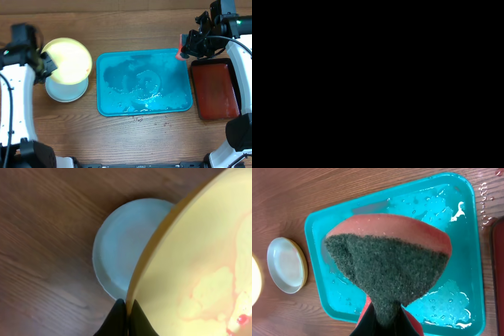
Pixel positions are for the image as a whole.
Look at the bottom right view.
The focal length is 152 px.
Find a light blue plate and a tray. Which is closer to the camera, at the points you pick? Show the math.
Light blue plate: pixel (285, 264), depth ≈ 51.4 cm
Tray: pixel (316, 224), depth ≈ 41.7 cm
Compare the depths: 41.7 < 51.4
Closer: tray
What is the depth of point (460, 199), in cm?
25.2
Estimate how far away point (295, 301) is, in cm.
54.0
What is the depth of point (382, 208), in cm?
31.9
